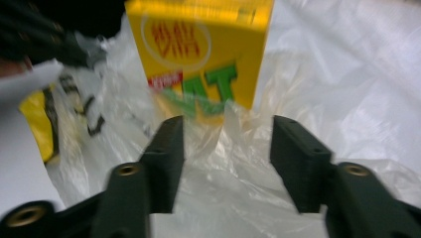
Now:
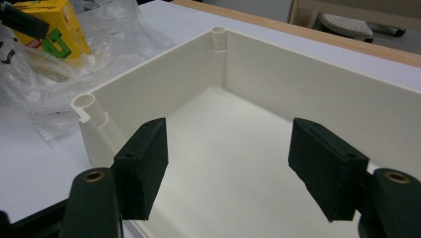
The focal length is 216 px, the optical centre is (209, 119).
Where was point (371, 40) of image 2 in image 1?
out of view
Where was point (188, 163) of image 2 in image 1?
out of view
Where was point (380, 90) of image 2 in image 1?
out of view
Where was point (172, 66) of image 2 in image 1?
out of view
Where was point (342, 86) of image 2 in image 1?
out of view
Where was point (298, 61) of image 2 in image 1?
out of view
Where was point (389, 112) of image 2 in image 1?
out of view
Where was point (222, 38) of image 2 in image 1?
out of view
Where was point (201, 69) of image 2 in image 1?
out of view
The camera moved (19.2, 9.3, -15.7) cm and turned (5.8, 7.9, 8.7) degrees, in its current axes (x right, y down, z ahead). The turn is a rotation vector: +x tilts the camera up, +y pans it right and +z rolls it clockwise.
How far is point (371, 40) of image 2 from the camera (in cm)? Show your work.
In image 1: out of view, so can't triangulate
Depth by eye ~ 150.7 cm
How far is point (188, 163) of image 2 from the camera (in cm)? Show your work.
In image 1: out of view, so can't triangulate
Depth by eye ~ 21.8 cm
